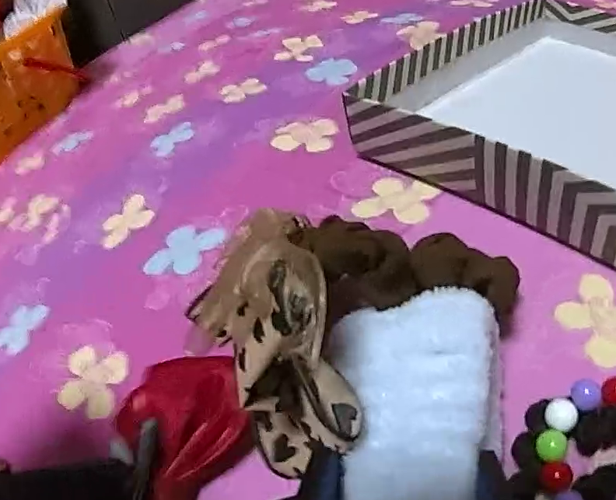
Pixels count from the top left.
**How far is pixel (90, 101) from me, looking through this camera?**
It's about 480 mm away.

**What's the distance to pixel (123, 102) from the camera position?**
The camera is 436 mm from pixel (123, 102).

**Find which of pixel (311, 368) and pixel (33, 368) lies farther from the camera.**
I think pixel (33, 368).

**Would you say pixel (320, 5) is behind pixel (109, 117), depth-wise, from the camera's view? (yes/no)**
Yes

**For this image, determine the depth of pixel (548, 6).**
Maybe 308 mm.

